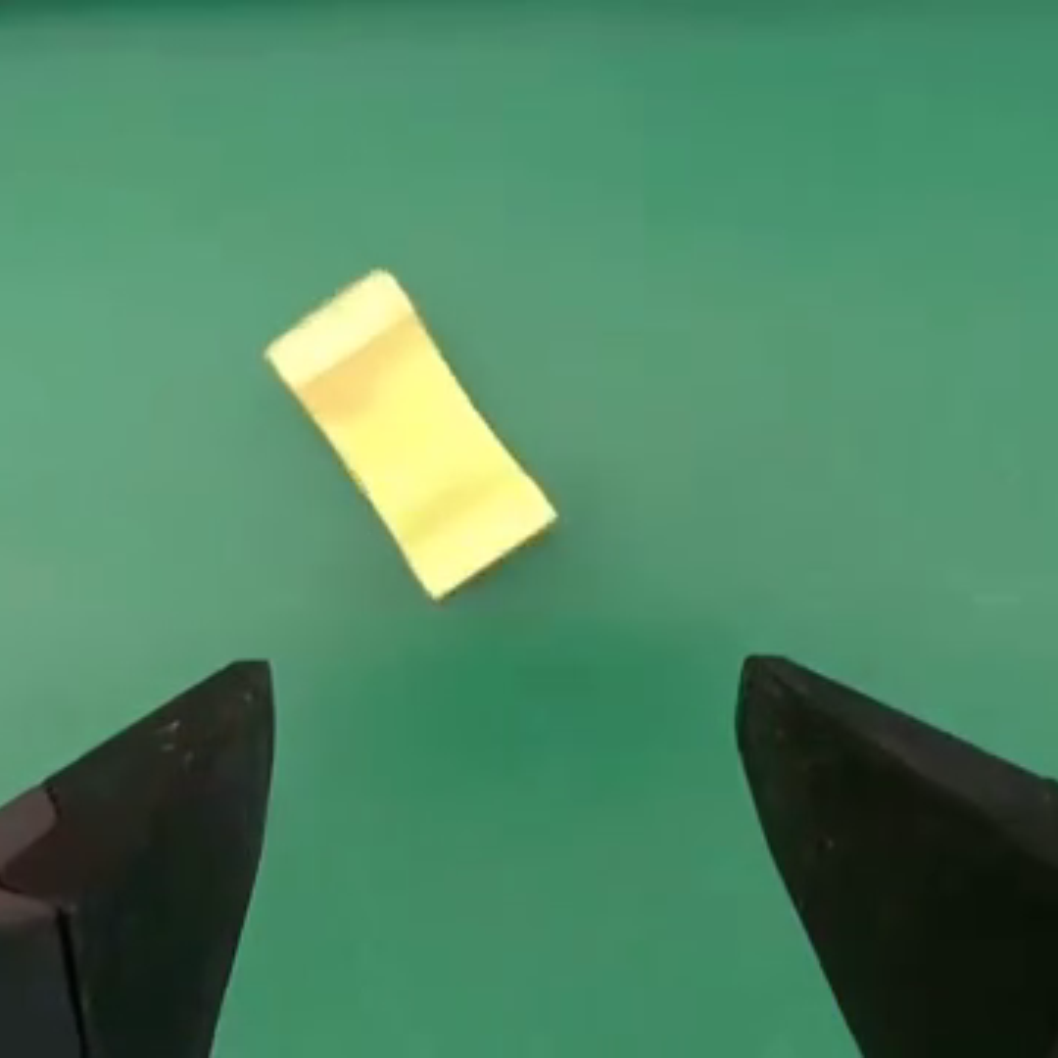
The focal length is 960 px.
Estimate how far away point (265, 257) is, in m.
0.220
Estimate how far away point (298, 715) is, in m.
0.217
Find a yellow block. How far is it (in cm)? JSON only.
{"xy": [409, 439], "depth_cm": 19.6}
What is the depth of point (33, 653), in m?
0.225
